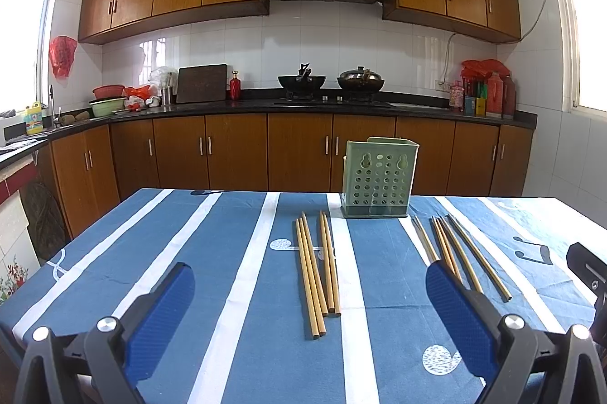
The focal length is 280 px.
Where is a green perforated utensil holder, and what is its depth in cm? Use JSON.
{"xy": [376, 179], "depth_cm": 48.7}
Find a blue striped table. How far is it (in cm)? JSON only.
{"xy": [177, 255], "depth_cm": 36.5}
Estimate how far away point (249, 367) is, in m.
0.21
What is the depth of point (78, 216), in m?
1.22
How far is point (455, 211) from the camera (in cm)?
54.3
